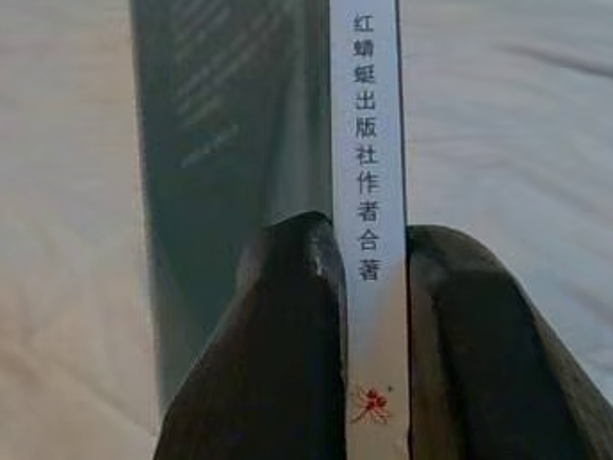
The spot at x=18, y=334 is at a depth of 33.0 centimeters.
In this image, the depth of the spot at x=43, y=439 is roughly 30.3 centimeters.
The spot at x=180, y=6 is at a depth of 17.8 centimeters.
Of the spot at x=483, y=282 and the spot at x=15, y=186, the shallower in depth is the spot at x=483, y=282.
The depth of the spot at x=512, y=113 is 45.3 centimeters.
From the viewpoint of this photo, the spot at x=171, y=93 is 19.1 centimeters away.
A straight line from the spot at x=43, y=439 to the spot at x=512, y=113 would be 32.2 centimeters long.
